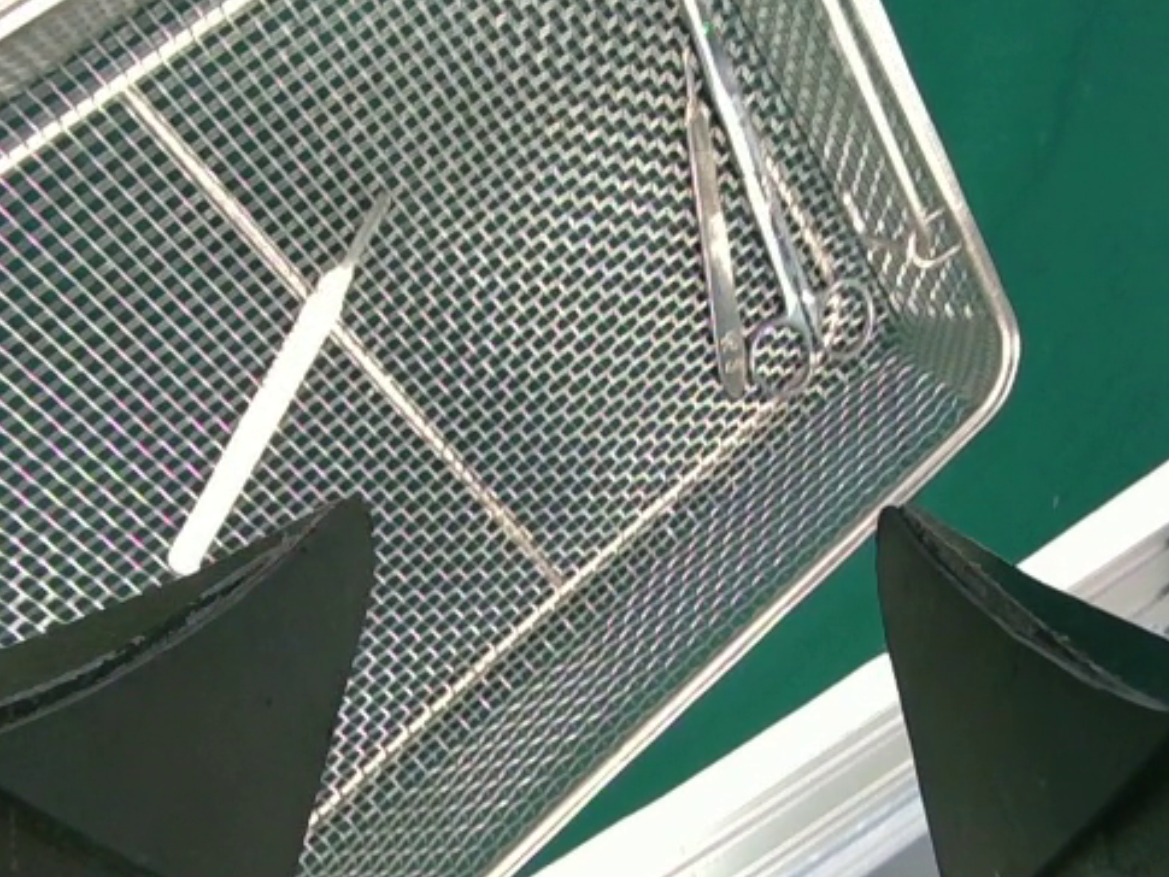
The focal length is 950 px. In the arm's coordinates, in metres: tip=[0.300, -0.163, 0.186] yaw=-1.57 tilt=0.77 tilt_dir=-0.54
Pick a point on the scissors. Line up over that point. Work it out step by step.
Scissors: pixel (806, 307)
Spot straight below the gripper: (408, 347)
Error right in the picture ≈ 0.147 m
Error up in the picture ≈ 0.005 m
Picture right, in the arm's axes = (cos(yaw), sin(yaw)) = (cos(-1.57), sin(-1.57)) = (0.001, -1.000)
Picture up, in the arm's axes = (-sin(yaw), cos(yaw)) = (1.000, 0.001)
Move = error right × picture right + error up × picture up = 0.147 × (0.001, -1.000) + 0.005 × (1.000, 0.001) = (0.005, -0.147) m
Target = tip + move = (0.300, -0.163) + (0.005, -0.147) = (0.305, -0.310) m
Length of the move = √(0.005² + (-0.147)²) = 0.147 m
Lined up before the move (within 0.02 m)? 0.147 ≥ 0.02, so no
